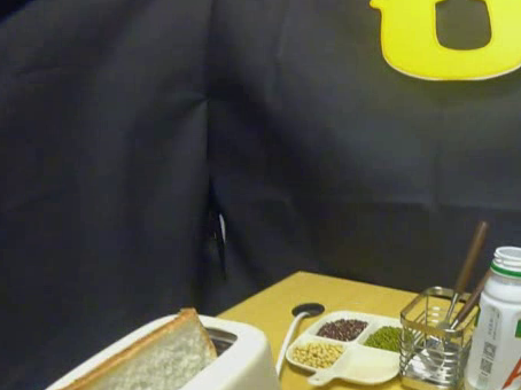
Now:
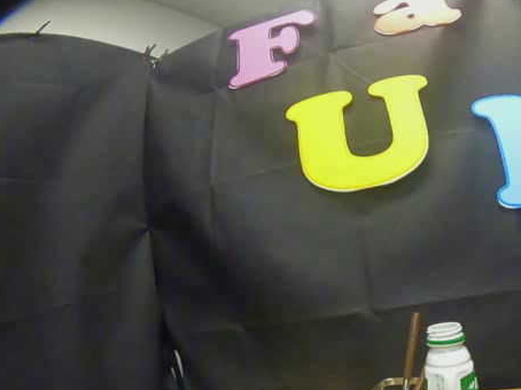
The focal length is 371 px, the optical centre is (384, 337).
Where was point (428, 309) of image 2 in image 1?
[498, 217]
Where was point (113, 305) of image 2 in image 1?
[156, 182]
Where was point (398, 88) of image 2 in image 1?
out of view
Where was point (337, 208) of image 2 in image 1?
[416, 95]
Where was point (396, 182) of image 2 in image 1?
[488, 81]
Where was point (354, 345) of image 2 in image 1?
[411, 244]
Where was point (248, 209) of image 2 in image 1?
[317, 88]
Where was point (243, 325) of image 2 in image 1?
[296, 207]
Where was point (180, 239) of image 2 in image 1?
[238, 115]
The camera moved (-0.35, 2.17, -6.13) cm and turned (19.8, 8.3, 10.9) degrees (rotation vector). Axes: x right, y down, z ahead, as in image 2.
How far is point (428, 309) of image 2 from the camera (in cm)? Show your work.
In image 1: (498, 217)
Lens distortion: too large to triangulate
Depth by eye: about 68.2 cm
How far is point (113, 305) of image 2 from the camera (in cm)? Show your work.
In image 1: (156, 182)
Lens distortion: too large to triangulate
Depth by eye: about 65.3 cm
